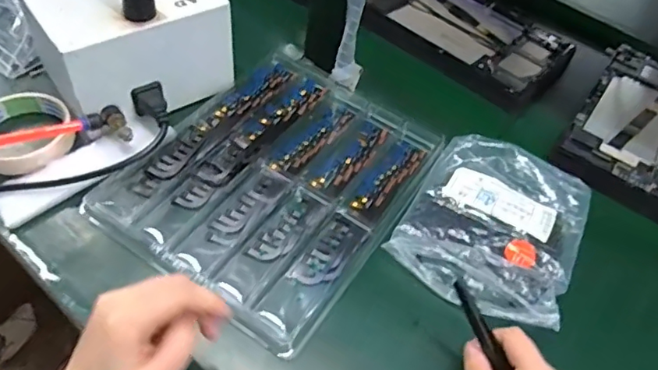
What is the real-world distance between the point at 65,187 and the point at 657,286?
51.9 centimetres

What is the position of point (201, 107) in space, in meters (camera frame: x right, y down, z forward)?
(-0.127, -0.077, 0.524)

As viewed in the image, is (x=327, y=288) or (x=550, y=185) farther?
(x=550, y=185)

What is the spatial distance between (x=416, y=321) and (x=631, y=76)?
440 millimetres

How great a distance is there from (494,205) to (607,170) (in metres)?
0.138

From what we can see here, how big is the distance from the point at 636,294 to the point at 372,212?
0.782ft

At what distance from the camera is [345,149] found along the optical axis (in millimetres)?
524

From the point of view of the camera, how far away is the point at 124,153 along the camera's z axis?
0.481 m

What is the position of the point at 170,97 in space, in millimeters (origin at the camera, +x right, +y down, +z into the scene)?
(-157, -86, 520)

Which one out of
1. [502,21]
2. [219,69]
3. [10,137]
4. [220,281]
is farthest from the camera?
[502,21]

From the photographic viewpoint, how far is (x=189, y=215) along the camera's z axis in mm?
450

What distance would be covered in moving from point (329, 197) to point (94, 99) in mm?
228

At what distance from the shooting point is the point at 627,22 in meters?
1.255

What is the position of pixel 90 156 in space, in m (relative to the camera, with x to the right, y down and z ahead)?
(-0.219, -0.026, 0.483)

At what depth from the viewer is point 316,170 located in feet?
1.644

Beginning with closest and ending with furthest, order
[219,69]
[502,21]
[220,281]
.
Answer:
[220,281] → [219,69] → [502,21]

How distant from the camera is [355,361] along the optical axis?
0.389 m

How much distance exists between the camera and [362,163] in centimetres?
51.7

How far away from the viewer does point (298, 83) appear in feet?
1.873

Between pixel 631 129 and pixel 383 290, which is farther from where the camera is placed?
pixel 631 129

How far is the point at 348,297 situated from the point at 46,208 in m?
0.265

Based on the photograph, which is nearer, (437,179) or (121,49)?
(121,49)

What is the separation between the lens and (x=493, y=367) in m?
0.353
